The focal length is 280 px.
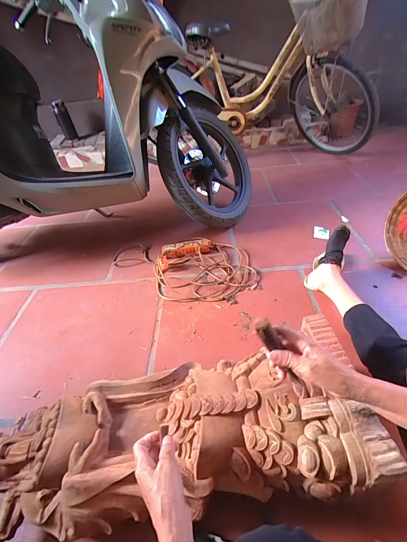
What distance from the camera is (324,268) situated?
90.0 cm

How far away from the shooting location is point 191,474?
46.9 centimetres

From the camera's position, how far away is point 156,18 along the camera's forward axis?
0.83 meters

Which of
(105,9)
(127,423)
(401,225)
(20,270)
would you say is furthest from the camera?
(20,270)

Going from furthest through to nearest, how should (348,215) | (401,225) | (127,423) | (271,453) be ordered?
(348,215) → (401,225) → (127,423) → (271,453)

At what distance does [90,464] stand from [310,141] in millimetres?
2272

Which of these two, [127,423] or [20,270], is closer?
[127,423]

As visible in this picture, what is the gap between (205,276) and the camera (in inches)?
41.89

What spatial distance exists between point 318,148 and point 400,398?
2008mm

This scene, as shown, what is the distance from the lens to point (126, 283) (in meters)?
1.08

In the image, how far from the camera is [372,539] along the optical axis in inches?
19.11

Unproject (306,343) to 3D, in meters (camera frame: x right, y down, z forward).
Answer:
(0.151, 0.107, 0.410)

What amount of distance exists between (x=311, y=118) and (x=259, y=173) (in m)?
0.71

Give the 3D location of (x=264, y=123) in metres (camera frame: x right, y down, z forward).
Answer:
(0.445, -1.085, 2.056)

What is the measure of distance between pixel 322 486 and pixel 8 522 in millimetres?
556

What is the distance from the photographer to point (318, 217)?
129.9 cm

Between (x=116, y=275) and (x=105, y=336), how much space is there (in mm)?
295

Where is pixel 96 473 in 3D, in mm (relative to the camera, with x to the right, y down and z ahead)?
(-179, 340, 469)

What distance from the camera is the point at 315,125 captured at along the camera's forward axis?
6.723 feet

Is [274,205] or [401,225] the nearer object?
[401,225]

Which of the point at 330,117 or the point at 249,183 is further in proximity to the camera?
the point at 330,117

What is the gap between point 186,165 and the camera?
1.15 m

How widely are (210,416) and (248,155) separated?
2.01m
